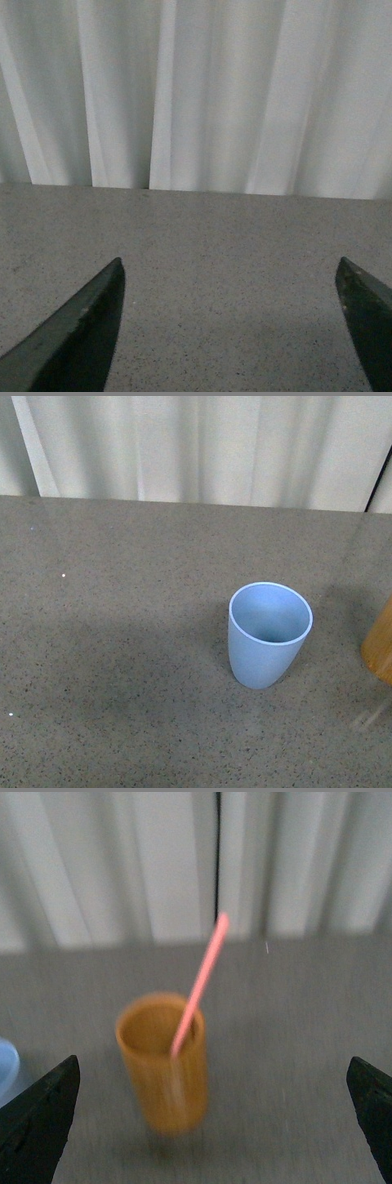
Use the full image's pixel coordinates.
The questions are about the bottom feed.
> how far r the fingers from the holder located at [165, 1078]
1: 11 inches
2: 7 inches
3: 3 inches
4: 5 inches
2
